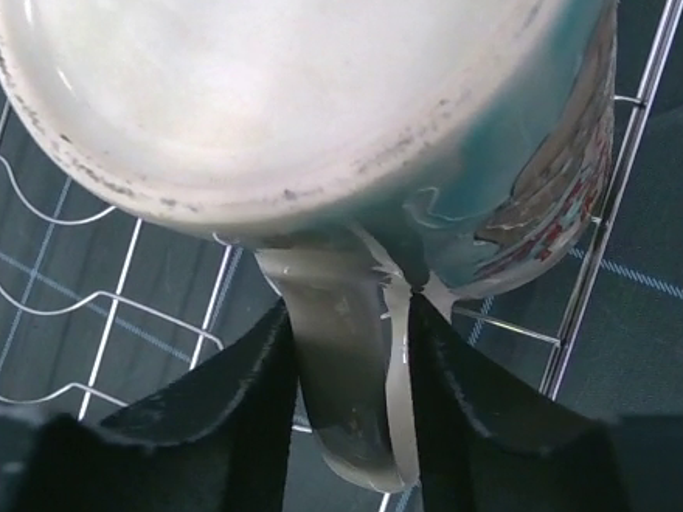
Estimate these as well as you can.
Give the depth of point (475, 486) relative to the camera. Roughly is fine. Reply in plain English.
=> The camera sees point (475, 486) at a depth of 7cm.
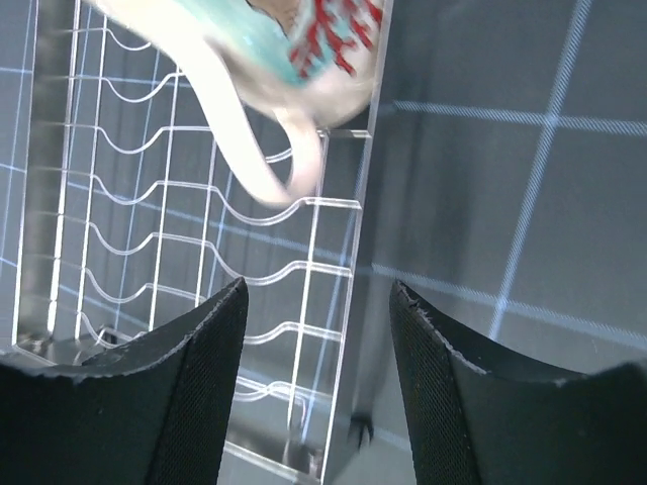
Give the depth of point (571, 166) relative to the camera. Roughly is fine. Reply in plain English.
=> The camera sees point (571, 166) at a depth of 22cm.
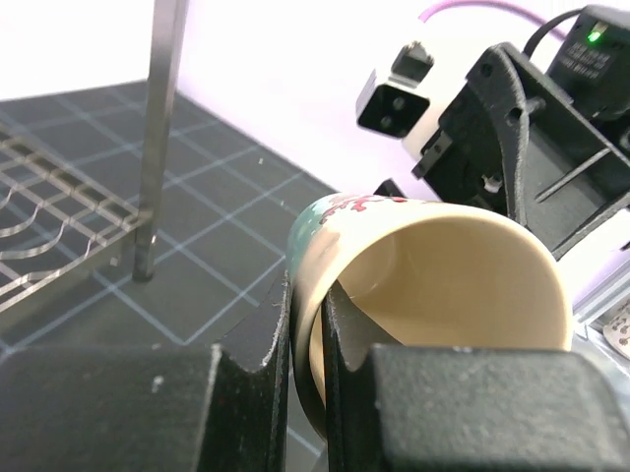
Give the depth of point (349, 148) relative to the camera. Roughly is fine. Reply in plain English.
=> The camera sees point (349, 148) at a depth of 79cm.
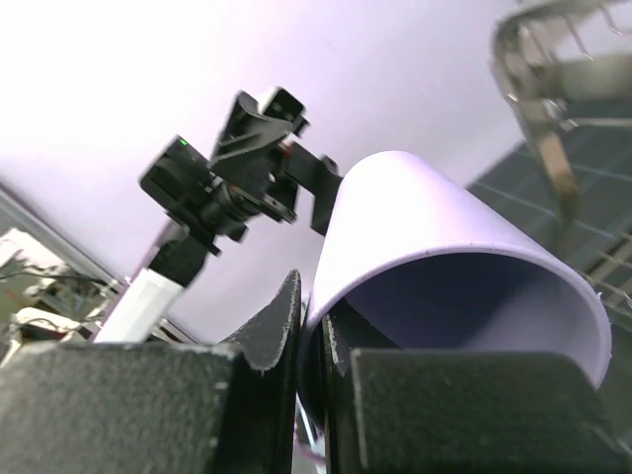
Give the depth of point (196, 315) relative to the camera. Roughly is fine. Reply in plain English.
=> The camera sees point (196, 315) at a depth of 87cm.
